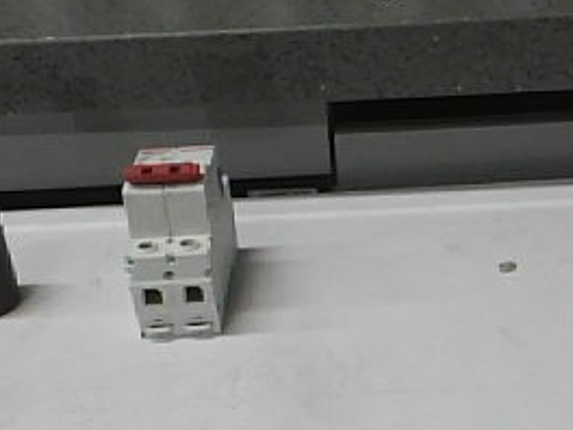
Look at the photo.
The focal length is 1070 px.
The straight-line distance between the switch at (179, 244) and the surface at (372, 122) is seventeen centimetres.
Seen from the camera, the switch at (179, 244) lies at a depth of forty-six centimetres.
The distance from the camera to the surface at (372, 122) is fifty-eight centimetres.
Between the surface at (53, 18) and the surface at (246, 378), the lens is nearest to the surface at (246, 378).
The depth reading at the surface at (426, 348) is forty-four centimetres.
